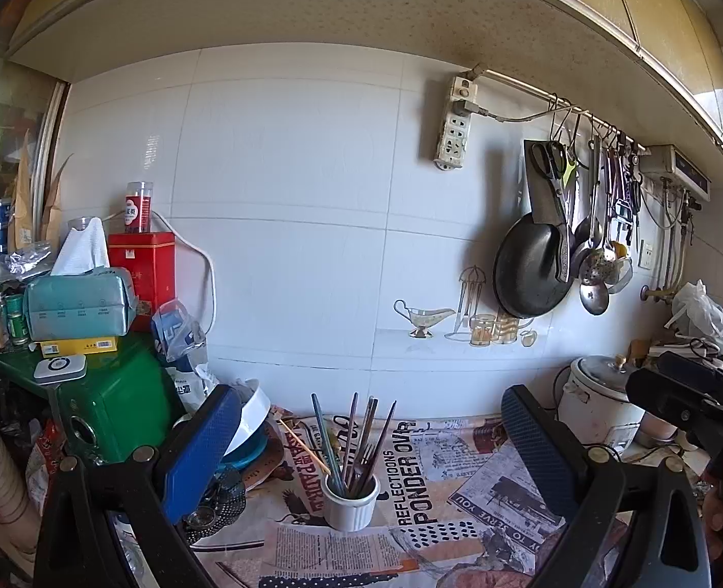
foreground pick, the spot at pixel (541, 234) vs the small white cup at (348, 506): the small white cup at (348, 506)
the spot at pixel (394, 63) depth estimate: 0.515 meters
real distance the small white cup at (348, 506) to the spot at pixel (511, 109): 0.816 meters
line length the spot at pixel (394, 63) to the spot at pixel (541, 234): 0.458 meters
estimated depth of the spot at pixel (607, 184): 0.517 meters
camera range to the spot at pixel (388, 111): 0.541 meters
